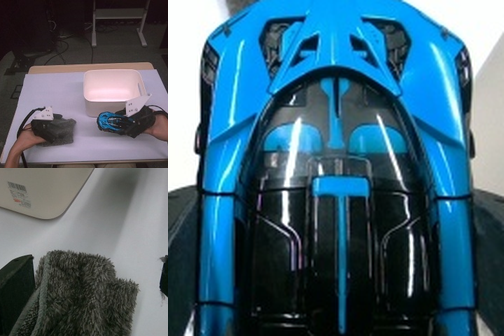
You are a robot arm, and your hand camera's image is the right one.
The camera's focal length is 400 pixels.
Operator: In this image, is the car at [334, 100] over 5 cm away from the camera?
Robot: Yes
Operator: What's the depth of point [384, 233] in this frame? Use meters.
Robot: 0.079 m
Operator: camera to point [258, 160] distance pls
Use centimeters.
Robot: 8.2 cm
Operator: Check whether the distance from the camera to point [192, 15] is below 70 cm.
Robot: Yes
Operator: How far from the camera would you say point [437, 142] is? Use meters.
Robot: 0.088 m
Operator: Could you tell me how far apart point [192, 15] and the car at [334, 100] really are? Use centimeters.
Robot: 28.9 cm
